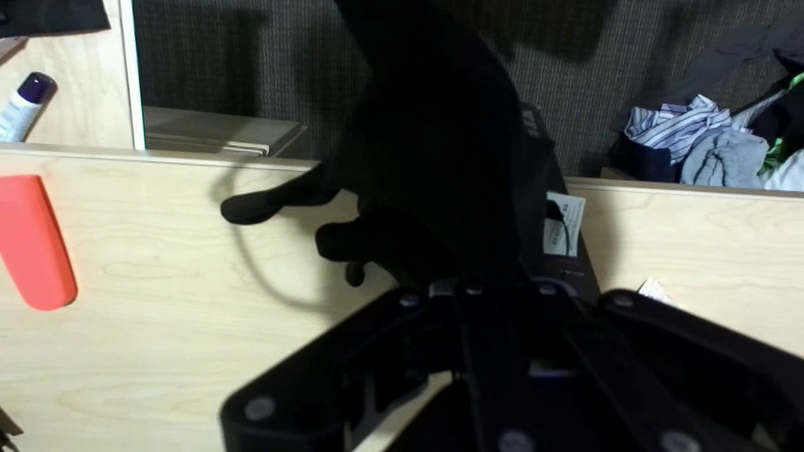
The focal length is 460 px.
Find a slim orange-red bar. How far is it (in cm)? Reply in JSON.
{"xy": [32, 243], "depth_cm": 33.9}
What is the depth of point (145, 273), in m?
0.37
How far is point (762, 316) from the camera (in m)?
0.40
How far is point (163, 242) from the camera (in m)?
0.36
